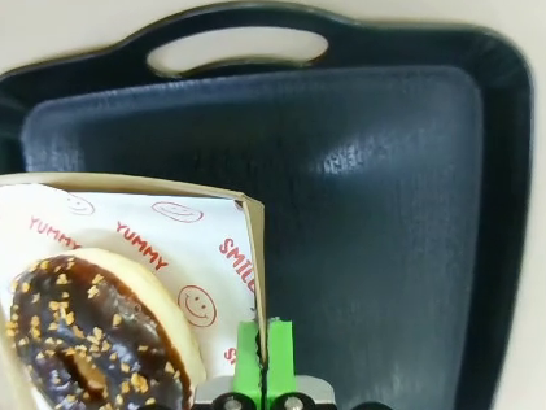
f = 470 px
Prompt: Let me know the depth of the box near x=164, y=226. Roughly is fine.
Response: 15 cm.

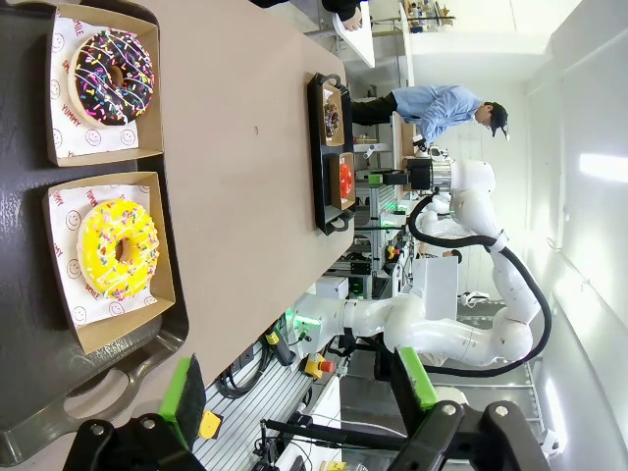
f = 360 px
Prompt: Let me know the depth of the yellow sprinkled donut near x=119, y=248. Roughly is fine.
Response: 30 cm.

